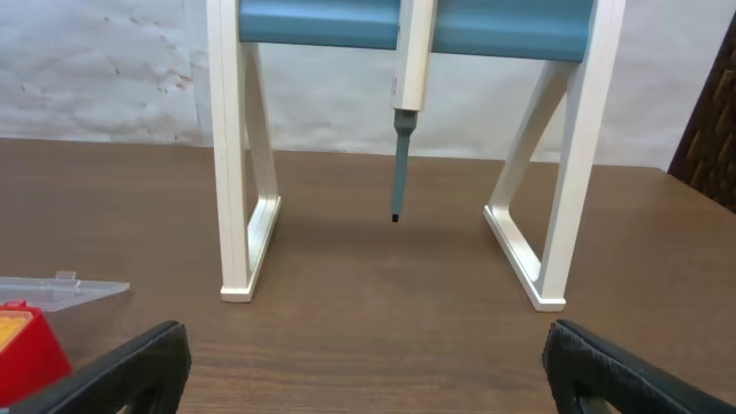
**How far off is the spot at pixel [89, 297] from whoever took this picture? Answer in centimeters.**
32.8

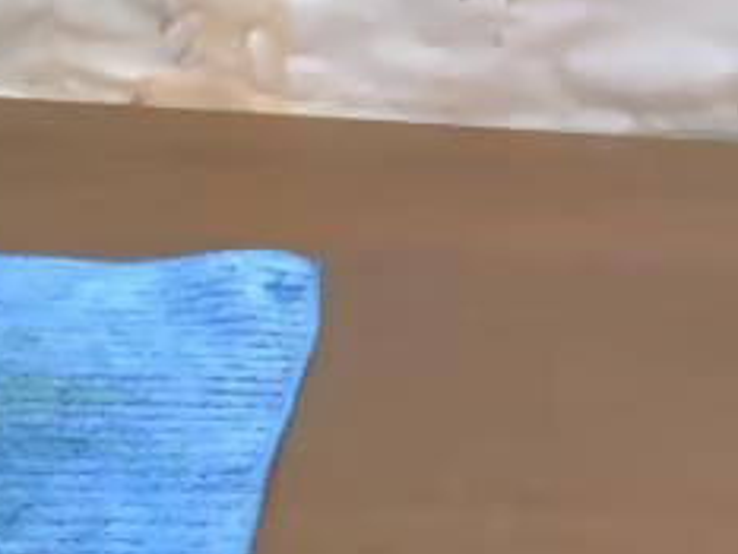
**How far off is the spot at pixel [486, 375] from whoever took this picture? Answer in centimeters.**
40.6

